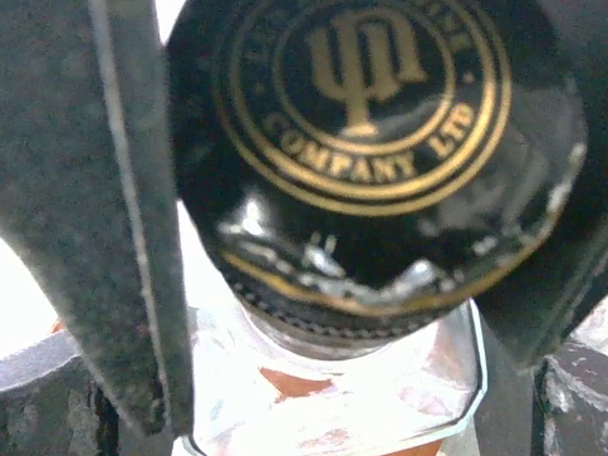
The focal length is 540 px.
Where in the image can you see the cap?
(366, 106)

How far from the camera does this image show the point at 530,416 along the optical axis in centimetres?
9.3

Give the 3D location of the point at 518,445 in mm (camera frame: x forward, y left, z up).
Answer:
(100, -41, -41)

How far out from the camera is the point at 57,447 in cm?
8.2

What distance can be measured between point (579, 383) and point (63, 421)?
75mm

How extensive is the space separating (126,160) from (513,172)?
0.103 feet

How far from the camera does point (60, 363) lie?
88mm

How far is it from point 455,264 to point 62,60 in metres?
0.033

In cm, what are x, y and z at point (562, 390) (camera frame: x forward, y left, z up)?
(7.8, -3.9, -2.4)

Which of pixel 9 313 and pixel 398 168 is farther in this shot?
pixel 9 313

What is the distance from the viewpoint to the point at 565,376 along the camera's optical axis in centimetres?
7.8

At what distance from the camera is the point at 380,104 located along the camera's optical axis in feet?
0.158

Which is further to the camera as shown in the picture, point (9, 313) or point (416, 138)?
point (9, 313)

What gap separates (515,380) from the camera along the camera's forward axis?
0.101 meters

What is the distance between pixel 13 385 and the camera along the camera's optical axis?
77mm

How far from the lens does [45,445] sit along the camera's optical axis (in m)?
0.079
